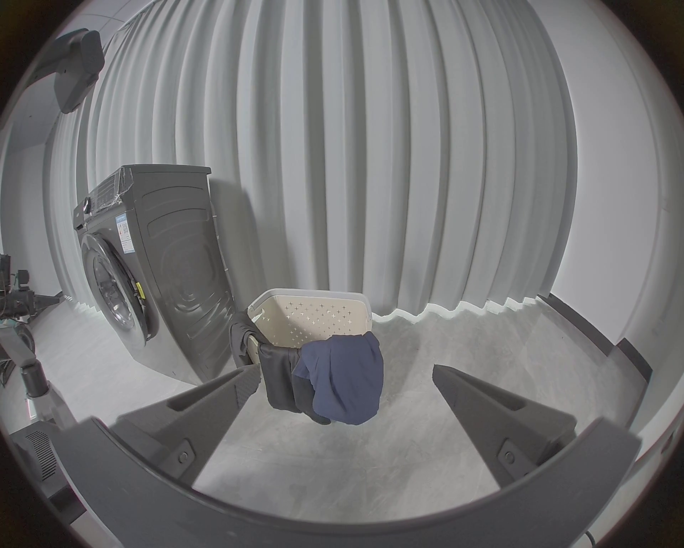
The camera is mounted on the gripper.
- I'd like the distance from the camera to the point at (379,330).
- 0.953m
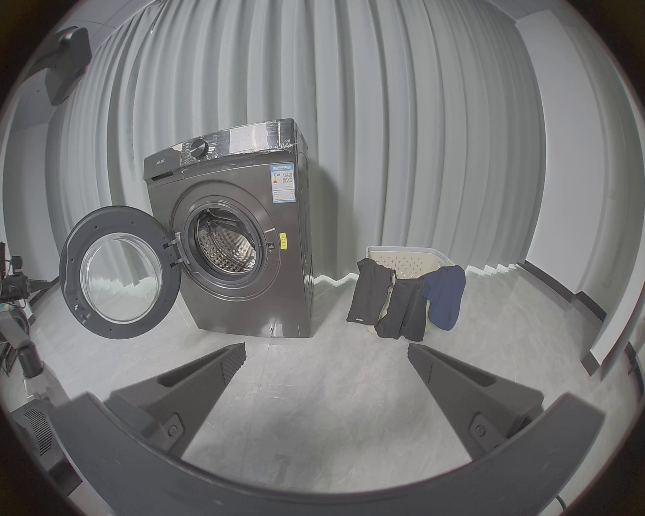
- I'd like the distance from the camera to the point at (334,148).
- 0.870m
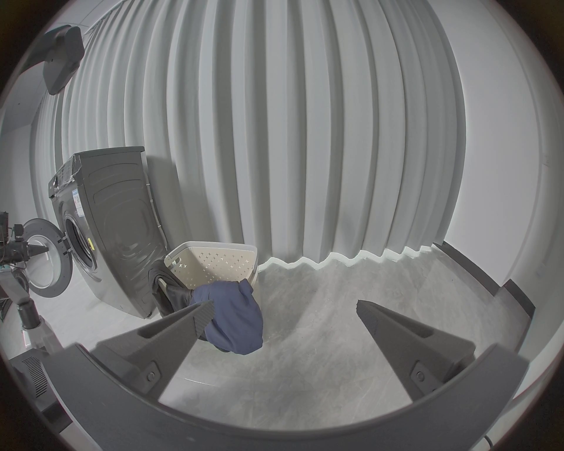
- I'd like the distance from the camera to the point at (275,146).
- 0.767m
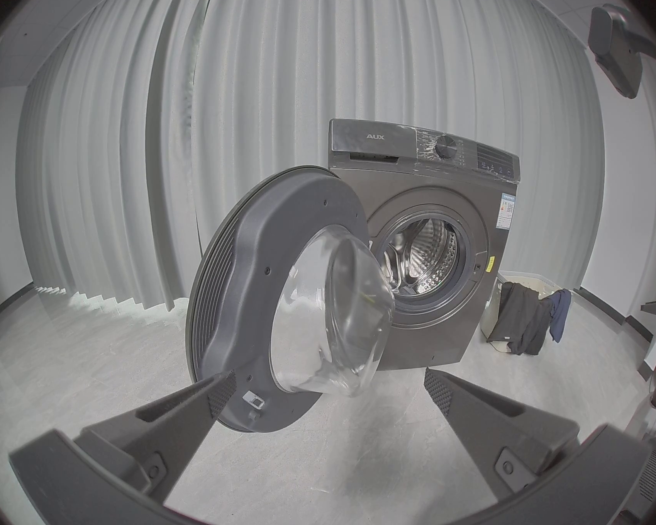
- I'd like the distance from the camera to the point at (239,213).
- 0.180m
